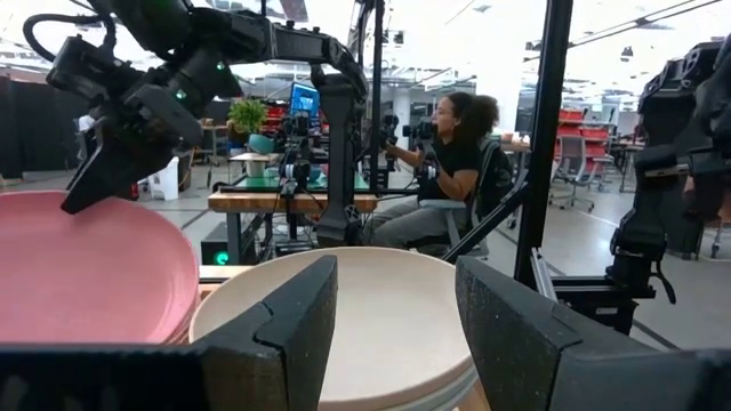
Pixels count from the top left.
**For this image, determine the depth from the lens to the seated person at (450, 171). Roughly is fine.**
2.0 meters

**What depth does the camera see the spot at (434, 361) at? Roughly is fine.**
0.2 meters

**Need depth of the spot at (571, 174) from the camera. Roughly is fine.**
5.3 meters

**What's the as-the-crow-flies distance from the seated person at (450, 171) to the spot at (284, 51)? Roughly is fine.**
1.6 meters

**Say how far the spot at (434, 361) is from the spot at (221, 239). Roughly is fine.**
2.0 meters

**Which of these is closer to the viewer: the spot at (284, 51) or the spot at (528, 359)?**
the spot at (528, 359)

